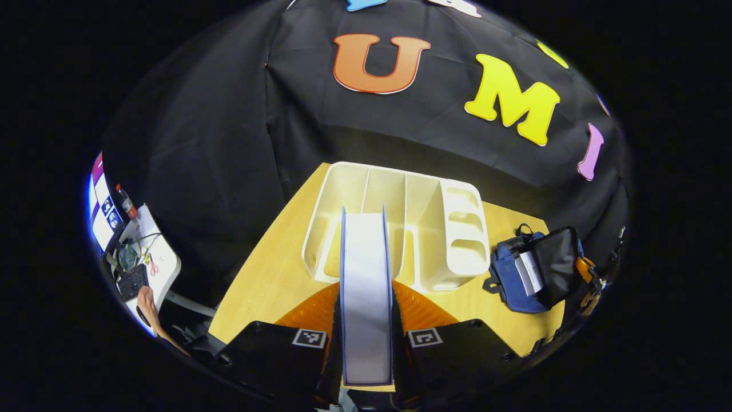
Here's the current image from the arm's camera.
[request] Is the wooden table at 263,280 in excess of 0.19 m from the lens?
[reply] Yes
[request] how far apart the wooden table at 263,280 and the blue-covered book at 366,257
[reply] 0.341 m
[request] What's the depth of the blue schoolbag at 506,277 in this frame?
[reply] 0.358 m
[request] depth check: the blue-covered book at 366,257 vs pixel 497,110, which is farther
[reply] Pixel 497,110
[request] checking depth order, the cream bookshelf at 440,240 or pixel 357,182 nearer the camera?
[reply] The cream bookshelf at 440,240
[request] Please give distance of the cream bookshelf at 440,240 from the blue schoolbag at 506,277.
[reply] 0.290 m
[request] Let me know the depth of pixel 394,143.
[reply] 0.589 m
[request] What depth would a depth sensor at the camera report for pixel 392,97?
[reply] 0.472 m
